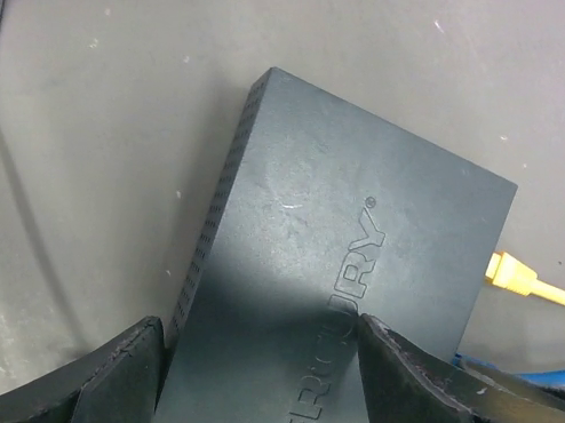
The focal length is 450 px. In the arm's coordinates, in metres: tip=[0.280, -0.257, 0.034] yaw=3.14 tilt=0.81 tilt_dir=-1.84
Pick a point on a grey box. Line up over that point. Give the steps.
Grey box: pixel (347, 217)
Spot straight below the gripper: (260, 328)
Offset right in the image: about 0.025 m
Offset up in the image: about 0.036 m
Image right, in the arm's axes = (cos(yaw), sin(yaw)) = (cos(3.14), sin(3.14)) = (-1.000, 0.002)
Image up, in the arm's axes = (-sin(yaw), cos(yaw)) = (-0.002, -1.000)
Move = offset right * image right + offset up * image up = 0.025 * (-1.000, 0.002) + 0.036 * (-0.002, -1.000) = (-0.025, -0.036) m
New position = tip + move = (0.280, -0.257) + (-0.025, -0.036) = (0.255, -0.293) m
Length of the move = sqrt((-0.025)^2 + (-0.036)^2) = 0.044 m
Lined up to begin with (within 0.02 m)? 0.044 >= 0.02, so no
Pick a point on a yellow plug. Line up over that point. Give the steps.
Yellow plug: pixel (507, 272)
Spot straight below the gripper: (260, 328)
Offset right in the image: about 0.107 m
Offset up in the image: about 0.013 m
Image right, in the arm's axes = (cos(yaw), sin(yaw)) = (cos(3.14), sin(3.14)) = (-1.000, 0.002)
Image up, in the arm's axes = (-sin(yaw), cos(yaw)) = (-0.002, -1.000)
Move = offset right * image right + offset up * image up = 0.107 * (-1.000, 0.002) + 0.013 * (-0.002, -1.000) = (-0.107, -0.013) m
New position = tip + move = (0.280, -0.257) + (-0.107, -0.013) = (0.173, -0.270) m
Length of the move = sqrt((-0.107)^2 + (-0.013)^2) = 0.108 m
Lined up to begin with (within 0.02 m)? 0.108 >= 0.02, so no
